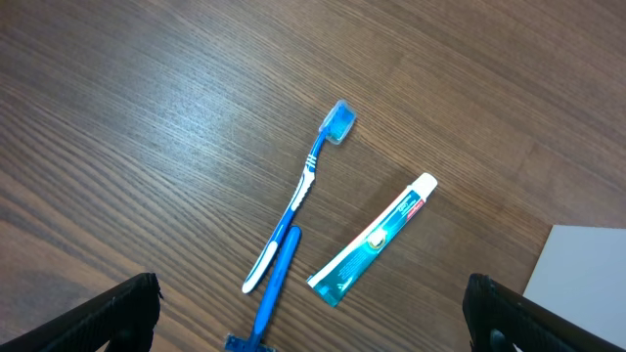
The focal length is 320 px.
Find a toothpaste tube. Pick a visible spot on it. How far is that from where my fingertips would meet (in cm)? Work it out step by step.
Where the fingertips would meet: at (310, 289), depth ≈ 9.5 cm
Toothpaste tube: at (334, 280), depth ≈ 27.3 cm
Forward = object depth − fingertip depth = 27.3 − 9.5 = 17.8 cm
Right of the fingertips ≈ 1.9 cm
Down from the fingertips ≈ 5.5 cm
Distance = √(forward² + right² + down²) = √(17.8² + 1.9² + 5.5²) = 18.7 cm
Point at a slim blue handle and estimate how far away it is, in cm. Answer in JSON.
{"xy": [272, 291], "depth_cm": 26.0}
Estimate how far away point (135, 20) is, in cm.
28.3
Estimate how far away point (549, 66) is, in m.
0.34
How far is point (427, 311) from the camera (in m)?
0.29
